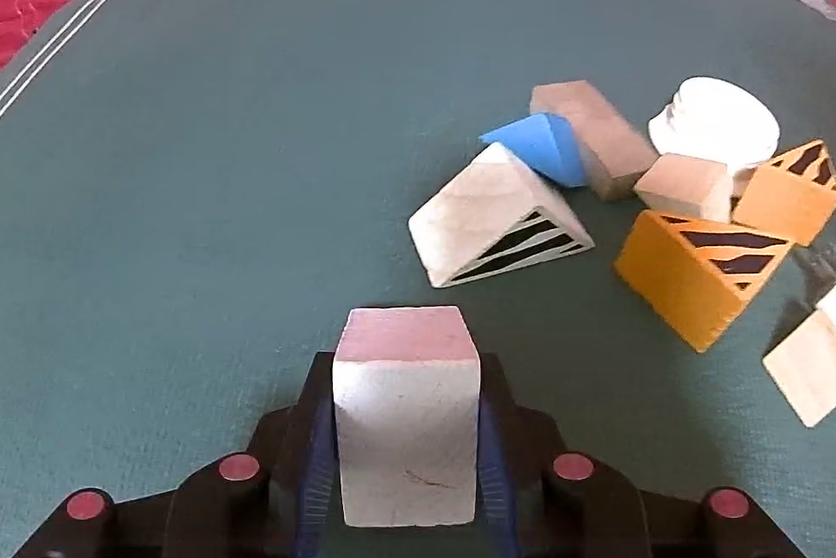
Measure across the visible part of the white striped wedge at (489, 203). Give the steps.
True span ≈ 3.7 cm
Opposite edges: (475, 158), (512, 270)
Span in pixels = √((512 − 475)² + (270 − 158)²) = 118 px
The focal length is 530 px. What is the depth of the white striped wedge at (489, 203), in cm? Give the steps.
Distance = focal length × true span ÷ span in pixels = 530 × 3.7 ÷ 118 = 16.6 cm
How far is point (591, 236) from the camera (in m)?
0.176
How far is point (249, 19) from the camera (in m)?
0.292
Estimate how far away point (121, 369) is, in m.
0.138
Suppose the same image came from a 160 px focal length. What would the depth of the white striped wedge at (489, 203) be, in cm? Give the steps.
Distance = focal length × true span ÷ span in pixels = 160 × 3.7 ÷ 118 = 5.0 cm
